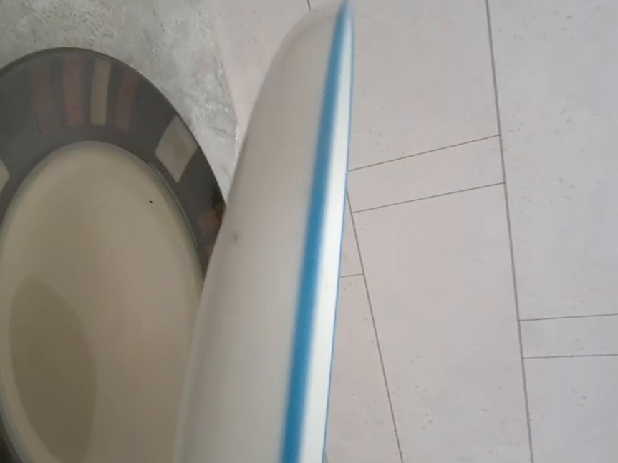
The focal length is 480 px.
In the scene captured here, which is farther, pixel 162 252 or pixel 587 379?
pixel 587 379

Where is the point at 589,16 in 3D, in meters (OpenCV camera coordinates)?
(0.184, -0.137, 0.404)

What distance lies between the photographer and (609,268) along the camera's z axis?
0.462 m

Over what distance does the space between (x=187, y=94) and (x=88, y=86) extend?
0.147 m

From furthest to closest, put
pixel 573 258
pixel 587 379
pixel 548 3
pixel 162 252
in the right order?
pixel 587 379 > pixel 573 258 > pixel 548 3 > pixel 162 252

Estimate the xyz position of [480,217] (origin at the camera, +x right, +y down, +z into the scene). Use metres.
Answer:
(0.139, -0.009, 0.464)

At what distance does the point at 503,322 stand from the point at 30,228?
438 millimetres

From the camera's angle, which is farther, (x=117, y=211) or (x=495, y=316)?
(x=495, y=316)

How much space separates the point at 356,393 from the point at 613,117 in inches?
12.59

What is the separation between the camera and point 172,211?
0.261 metres

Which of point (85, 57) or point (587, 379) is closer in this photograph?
point (85, 57)

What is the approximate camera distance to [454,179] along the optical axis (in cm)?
45.6

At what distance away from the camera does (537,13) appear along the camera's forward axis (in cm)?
40.7

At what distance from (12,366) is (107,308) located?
58 millimetres

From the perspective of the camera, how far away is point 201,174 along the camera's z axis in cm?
28.2

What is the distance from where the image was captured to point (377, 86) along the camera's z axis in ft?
1.439

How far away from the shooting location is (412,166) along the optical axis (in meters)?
0.458

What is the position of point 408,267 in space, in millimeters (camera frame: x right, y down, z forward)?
(88, 35, 490)

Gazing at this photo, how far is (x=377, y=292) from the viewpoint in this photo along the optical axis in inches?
19.86

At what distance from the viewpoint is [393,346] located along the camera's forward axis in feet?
1.714

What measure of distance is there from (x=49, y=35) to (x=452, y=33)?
1.026ft

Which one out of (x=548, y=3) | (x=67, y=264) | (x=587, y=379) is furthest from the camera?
(x=587, y=379)

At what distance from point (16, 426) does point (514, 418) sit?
1.629 feet
